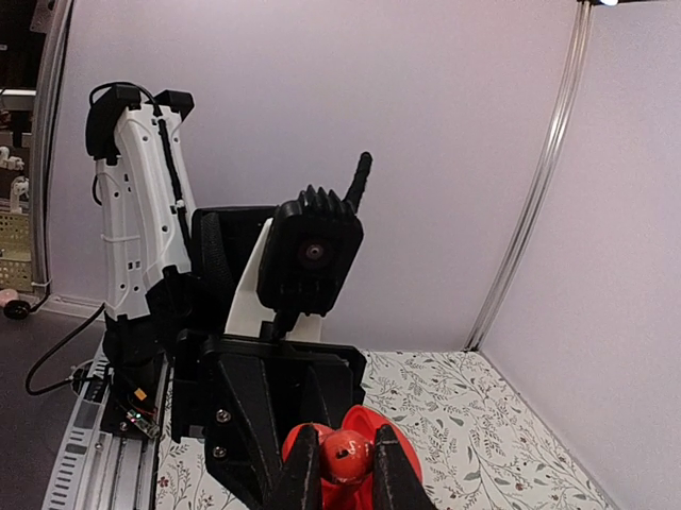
Please report the distance between the lens and point (604, 163).
Answer:
Approximately 605 mm.
Let me know the depth of point (529, 381).
Answer:
Approximately 718 mm.
camera to point (442, 324) longer than camera to point (388, 401)?
Answer:
Yes.
